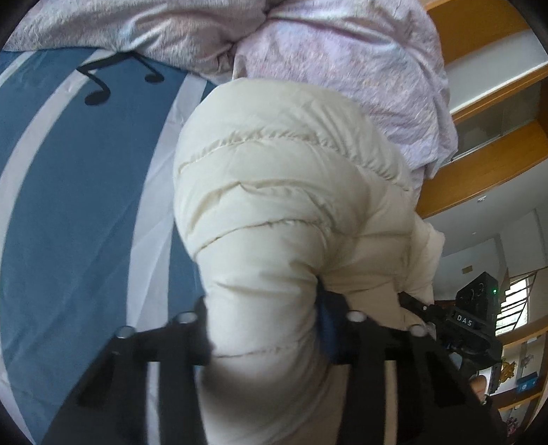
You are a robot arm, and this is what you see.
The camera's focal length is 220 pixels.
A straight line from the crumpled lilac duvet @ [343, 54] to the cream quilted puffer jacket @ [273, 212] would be 0.249 metres long.
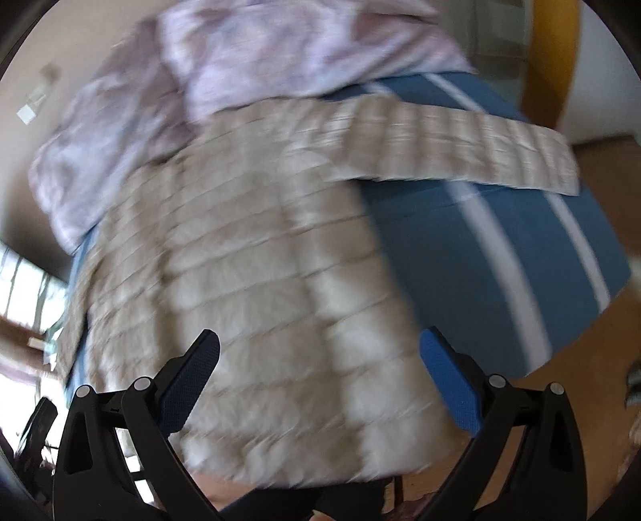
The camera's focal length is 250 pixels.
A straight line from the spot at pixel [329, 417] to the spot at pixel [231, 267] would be 0.161 metres long.
